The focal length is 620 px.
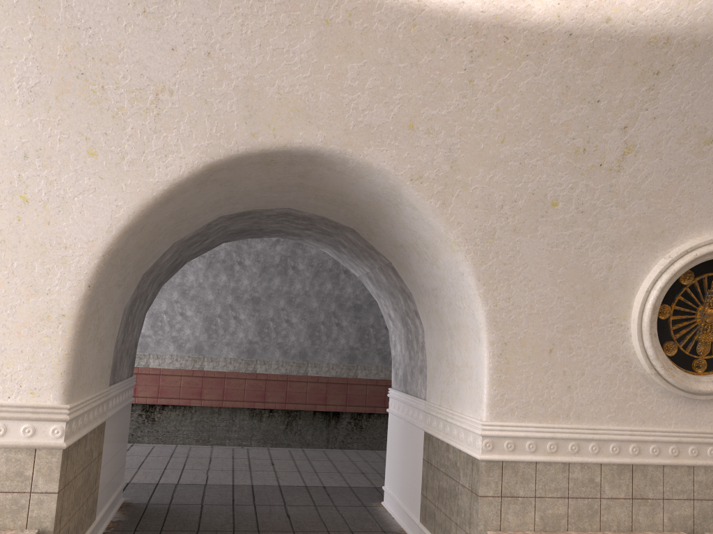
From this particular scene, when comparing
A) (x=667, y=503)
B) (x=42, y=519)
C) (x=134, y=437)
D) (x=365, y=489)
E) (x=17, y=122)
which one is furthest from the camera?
(x=134, y=437)

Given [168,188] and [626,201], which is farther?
[626,201]

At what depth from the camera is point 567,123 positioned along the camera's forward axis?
377cm

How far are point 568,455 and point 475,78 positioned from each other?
8.77 ft

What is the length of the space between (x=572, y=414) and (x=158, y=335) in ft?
29.5

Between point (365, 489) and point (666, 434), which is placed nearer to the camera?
point (666, 434)

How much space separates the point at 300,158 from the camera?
390 cm

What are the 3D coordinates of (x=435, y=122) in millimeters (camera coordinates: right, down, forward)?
(471, -865, 3678)

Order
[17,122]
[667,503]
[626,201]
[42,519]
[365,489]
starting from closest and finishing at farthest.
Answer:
[17,122], [42,519], [626,201], [667,503], [365,489]

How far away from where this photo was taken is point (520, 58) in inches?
137

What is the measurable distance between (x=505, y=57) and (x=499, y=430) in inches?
96.6

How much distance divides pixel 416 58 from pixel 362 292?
8856 mm

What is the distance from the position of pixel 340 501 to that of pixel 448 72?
483 centimetres

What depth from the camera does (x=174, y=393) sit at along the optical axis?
11.6 metres

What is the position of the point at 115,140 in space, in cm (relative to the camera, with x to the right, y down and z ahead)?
(-137, -72, 352)

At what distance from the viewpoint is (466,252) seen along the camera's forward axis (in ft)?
13.5

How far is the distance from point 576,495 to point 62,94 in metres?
4.16

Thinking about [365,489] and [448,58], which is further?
[365,489]

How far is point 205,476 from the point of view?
24.2 feet

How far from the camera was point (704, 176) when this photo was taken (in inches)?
161

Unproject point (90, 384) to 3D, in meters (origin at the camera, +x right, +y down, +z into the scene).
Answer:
(-1.87, 0.82, 4.34)

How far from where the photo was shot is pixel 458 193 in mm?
3939

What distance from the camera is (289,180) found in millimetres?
4442
